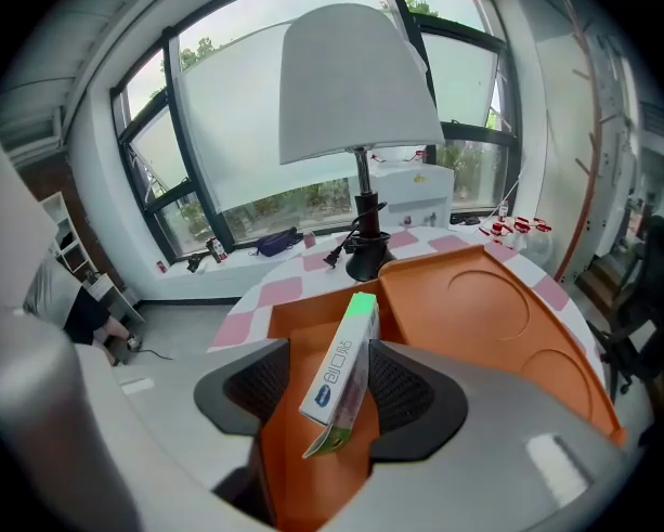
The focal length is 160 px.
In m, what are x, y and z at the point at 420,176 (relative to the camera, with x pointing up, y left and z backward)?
(0.297, -0.296, -0.465)

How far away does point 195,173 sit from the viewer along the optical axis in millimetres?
926

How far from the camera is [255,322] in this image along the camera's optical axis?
24.4cm

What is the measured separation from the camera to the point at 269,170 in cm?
103.1

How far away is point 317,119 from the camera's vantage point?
0.120 meters

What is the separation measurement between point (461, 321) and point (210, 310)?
1.784 meters

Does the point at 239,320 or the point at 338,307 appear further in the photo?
the point at 239,320

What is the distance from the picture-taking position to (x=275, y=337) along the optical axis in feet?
0.551

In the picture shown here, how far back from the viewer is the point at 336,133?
118mm

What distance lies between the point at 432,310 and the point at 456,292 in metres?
0.036

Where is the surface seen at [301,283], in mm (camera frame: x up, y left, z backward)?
(-33, 57, -305)

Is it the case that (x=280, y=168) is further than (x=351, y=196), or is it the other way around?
(x=351, y=196)

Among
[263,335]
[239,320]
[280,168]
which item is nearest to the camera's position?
[263,335]

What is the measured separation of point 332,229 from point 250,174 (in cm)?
74.4

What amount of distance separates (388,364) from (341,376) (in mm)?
35

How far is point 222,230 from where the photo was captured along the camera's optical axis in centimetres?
122.2

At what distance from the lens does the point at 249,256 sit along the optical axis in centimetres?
118.2
